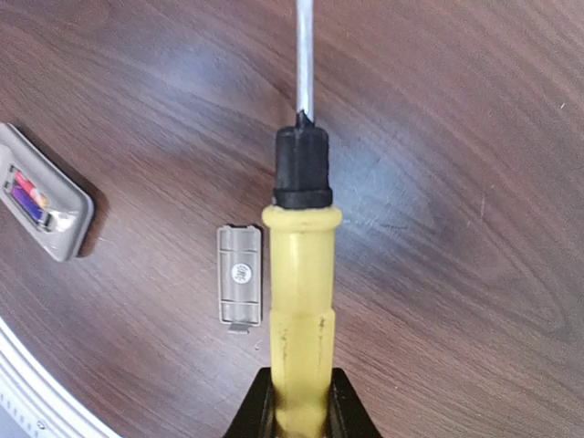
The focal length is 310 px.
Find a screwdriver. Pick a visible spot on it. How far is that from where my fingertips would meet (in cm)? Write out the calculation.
Where the fingertips would meet: at (301, 382), depth ≈ 9.2 cm
Screwdriver: at (303, 219), depth ≈ 6.8 cm
Ahead = object depth − fingertip depth = 6.8 − 9.2 = -2.4 cm
Right of the fingertips ≈ 0.0 cm
Down from the fingertips ≈ -5.4 cm
Distance = √(ahead² + right² + down²) = √((-2.4)² + 0.0² + (-5.4)²) = 5.9 cm
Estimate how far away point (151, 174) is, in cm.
16.9
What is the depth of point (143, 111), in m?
0.167
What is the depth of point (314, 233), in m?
0.069
